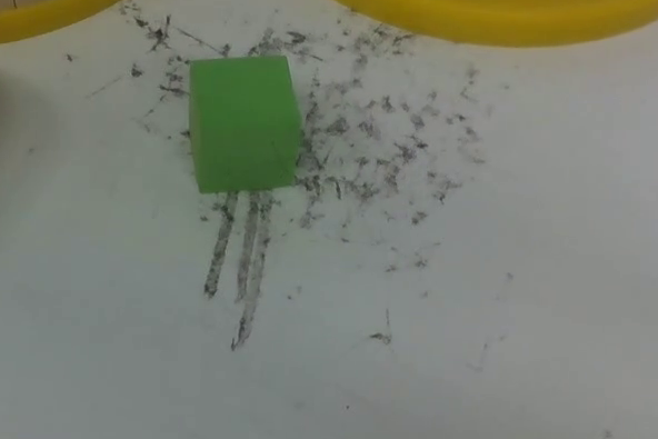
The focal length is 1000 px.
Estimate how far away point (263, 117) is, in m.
0.340
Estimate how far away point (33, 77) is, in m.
0.397
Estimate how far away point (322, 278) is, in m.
0.344
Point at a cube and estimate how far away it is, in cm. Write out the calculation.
Location: (246, 125)
Edges: (241, 57), (249, 190)
Apparent span = √((249 − 241)² + (190 − 57)²) = 133 px
Real span ≈ 4.7 cm
Depth = focal length × real span ÷ apparent span = 1000 × 4.7 ÷ 133 = 35.3 cm
